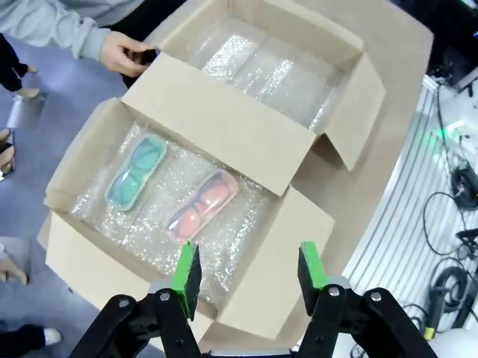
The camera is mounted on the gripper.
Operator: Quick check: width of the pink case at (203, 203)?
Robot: 5.7 centimeters
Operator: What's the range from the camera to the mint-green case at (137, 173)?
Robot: 52.9 centimeters
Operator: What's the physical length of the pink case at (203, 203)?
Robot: 16.1 centimeters
